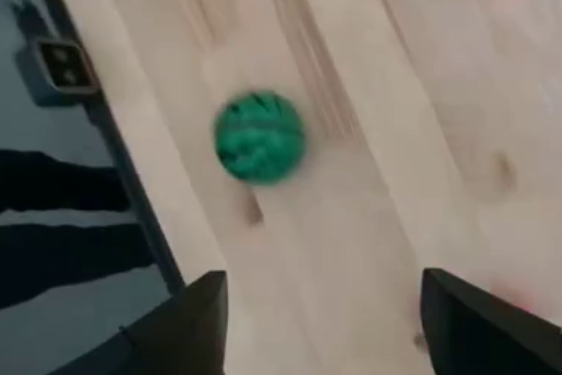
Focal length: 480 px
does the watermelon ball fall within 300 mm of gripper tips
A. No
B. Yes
B. Yes
